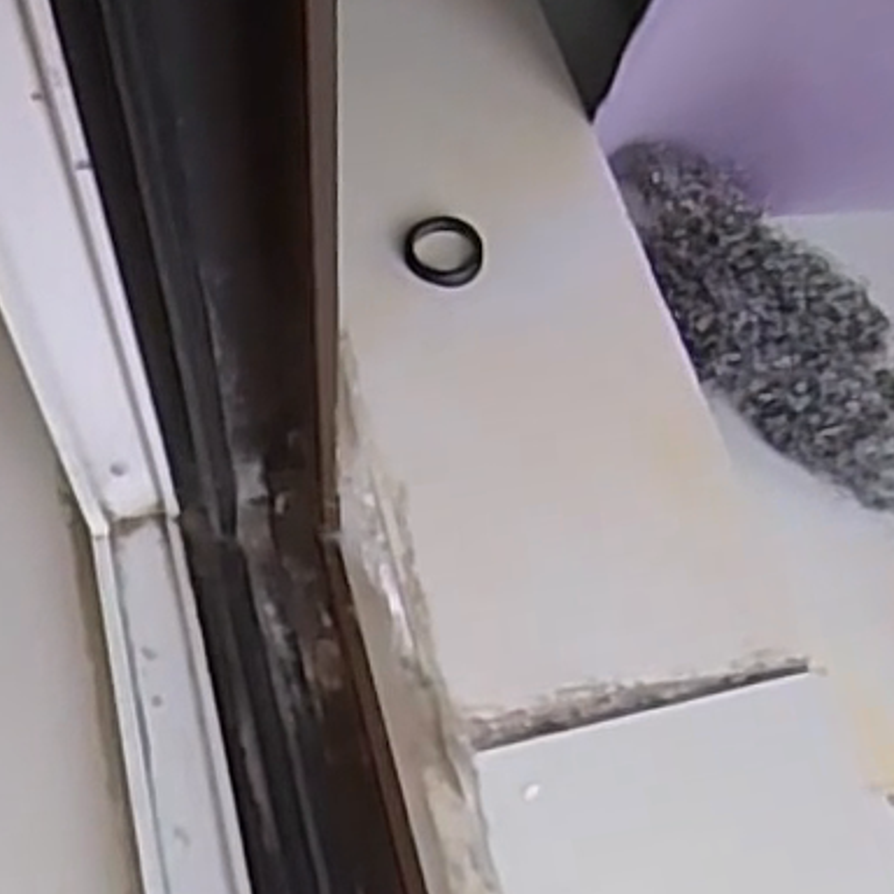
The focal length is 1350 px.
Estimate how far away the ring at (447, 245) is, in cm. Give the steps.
Edge pixels: (400, 252), (484, 252)
Physical span ≈ 2.4 cm
Span in pixels = 484 - 400 = 84 px
Distance = focal length × physical span / span in pixels = 1350 × 2.4 / 84 = 38.6 cm
